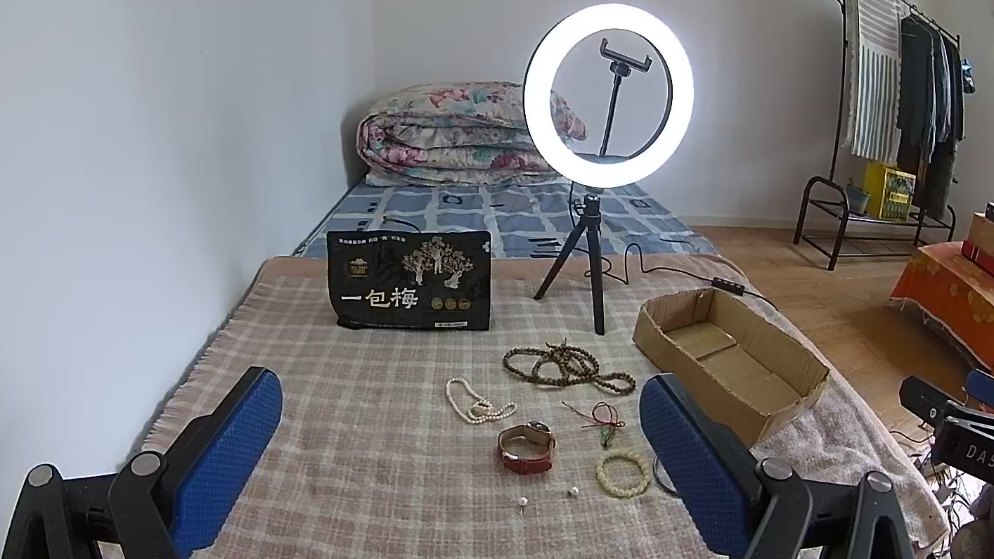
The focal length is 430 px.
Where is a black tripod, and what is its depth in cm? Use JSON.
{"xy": [621, 65], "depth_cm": 49.6}
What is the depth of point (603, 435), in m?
0.425
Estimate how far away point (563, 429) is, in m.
0.439
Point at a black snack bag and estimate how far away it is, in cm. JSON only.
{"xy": [417, 280], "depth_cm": 61.4}
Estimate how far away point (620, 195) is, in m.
1.353
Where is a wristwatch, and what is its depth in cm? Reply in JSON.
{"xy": [534, 433], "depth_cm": 42.2}
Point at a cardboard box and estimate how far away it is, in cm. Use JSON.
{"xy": [745, 373], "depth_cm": 48.3}
